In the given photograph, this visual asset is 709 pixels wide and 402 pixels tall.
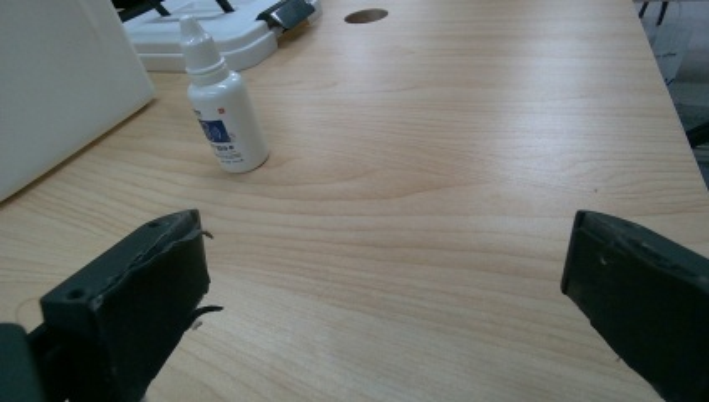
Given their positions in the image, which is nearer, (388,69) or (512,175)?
(512,175)

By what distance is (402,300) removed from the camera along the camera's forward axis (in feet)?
0.446

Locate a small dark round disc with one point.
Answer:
(367,15)

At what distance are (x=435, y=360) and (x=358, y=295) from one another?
3.7cm

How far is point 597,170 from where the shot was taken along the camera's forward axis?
17.2 cm

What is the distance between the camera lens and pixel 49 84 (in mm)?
234

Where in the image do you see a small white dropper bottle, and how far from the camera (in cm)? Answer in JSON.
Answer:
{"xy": [219, 103], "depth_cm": 18.4}

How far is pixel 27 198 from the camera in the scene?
0.228 m

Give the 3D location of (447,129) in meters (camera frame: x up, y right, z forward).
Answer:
(0.042, 0.055, 0.215)

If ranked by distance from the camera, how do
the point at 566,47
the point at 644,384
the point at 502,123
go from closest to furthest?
the point at 644,384
the point at 502,123
the point at 566,47

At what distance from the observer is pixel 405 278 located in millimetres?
143

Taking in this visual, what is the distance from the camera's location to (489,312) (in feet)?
0.417

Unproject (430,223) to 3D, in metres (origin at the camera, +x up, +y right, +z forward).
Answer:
(-0.010, 0.034, 0.162)

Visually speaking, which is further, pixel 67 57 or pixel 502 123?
pixel 67 57

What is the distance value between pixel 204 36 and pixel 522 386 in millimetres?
195

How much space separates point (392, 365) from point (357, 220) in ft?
0.228

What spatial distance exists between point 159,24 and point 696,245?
18.20 inches

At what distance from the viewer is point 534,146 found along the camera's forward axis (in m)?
0.192

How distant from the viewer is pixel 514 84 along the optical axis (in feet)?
0.798
